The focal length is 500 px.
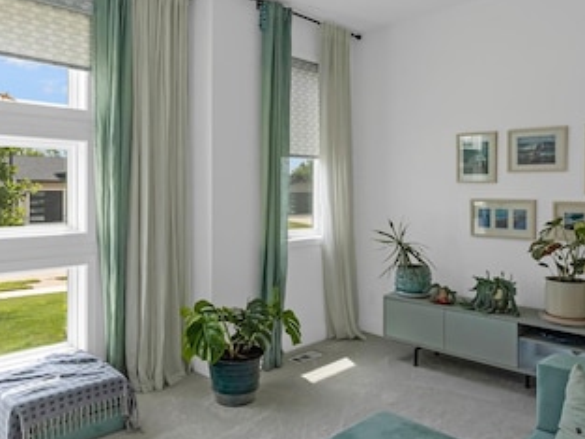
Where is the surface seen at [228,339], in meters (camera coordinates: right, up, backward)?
(-0.41, -0.76, -3.28)

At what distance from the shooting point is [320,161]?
14.7 feet

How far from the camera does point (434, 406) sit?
3161 millimetres

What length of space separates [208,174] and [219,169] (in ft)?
0.30

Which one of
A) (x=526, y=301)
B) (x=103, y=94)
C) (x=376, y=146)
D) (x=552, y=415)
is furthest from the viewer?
(x=376, y=146)

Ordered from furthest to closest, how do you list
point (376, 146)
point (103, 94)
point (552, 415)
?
point (376, 146)
point (103, 94)
point (552, 415)

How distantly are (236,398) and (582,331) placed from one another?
214 cm

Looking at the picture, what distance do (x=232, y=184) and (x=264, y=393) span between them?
146 centimetres

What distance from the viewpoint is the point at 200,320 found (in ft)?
10.2

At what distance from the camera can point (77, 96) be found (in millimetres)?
3200

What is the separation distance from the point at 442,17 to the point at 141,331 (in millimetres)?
3362

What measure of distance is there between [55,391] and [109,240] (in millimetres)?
970

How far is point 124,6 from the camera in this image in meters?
3.16

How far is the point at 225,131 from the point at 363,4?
1522mm

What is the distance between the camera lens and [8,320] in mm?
3449

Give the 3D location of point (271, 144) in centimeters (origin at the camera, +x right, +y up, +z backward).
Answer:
(-16, 59, -384)

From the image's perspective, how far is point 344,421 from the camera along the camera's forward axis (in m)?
2.97

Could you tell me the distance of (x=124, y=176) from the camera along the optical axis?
10.6 ft

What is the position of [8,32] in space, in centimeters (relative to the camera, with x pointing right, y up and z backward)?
(-162, 108, -281)

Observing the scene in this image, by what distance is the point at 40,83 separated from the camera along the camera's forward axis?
305 cm

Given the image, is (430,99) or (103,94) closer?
(103,94)

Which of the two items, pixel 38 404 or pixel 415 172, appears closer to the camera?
pixel 38 404

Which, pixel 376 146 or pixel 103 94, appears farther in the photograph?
pixel 376 146
